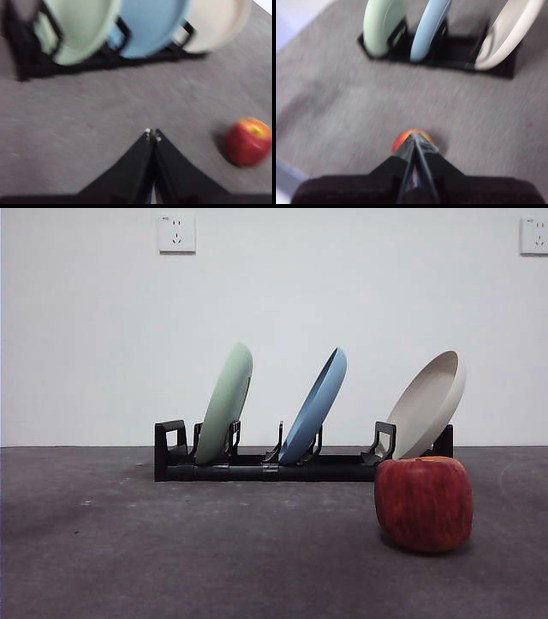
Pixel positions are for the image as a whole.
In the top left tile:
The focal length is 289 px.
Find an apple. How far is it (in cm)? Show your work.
Location: (248, 141)
Opposite edges: (230, 160), (265, 124)
Size in the image = √((265 − 230)² + (160 − 124)²) = 50 px
True size ≈ 7.7 cm
Depth = focal length × true size / size in the image = 289 × 7.7 / 50 = 44.5 cm
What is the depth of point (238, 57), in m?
0.713
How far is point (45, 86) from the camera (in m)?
0.430
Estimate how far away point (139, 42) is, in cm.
49.6
